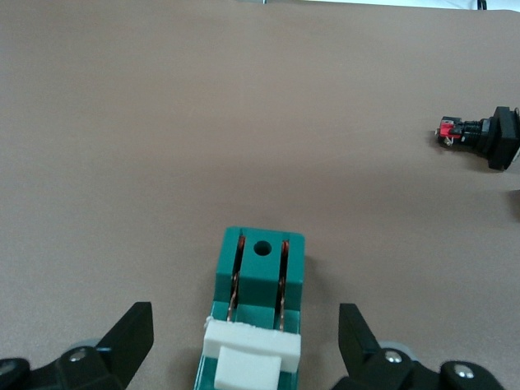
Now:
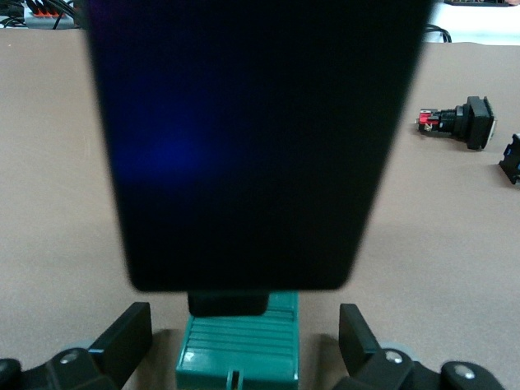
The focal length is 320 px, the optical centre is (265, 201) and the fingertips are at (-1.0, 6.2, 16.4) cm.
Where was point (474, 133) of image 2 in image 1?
[498, 152]
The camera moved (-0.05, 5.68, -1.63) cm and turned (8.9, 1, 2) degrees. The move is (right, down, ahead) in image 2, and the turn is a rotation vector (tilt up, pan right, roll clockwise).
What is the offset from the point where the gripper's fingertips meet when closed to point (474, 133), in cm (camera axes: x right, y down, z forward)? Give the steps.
Match in image 1: (498, 152)
Lens distortion: small
Corrected for the turn = (498, 152) rotated by (-8.9, -1, -2) degrees = (486, 195)
Shift in y = 195 - 133 = 62 px
Pixels from centre = 195 - 201 = -6 px
Depth = (focal length * move down - pixels from centre * move ahead) / shift = (320 * 5.68 - (-6) * (-1.63)) / 62 = (1817.6 - 9.78) / 62 = 1807.82 / 62 = 29.2 cm
Right of the camera ~ 19.3 cm
Down from the camera ~ -6.2 cm
From the fingertips = (right, down, depth) - fingertips = (19.3, -6.2, 29.2) - (-1.0, 6.2, 16.4) = (20.3, -12.4, 12.8) cm
Would closing now pinch that exact spot? no
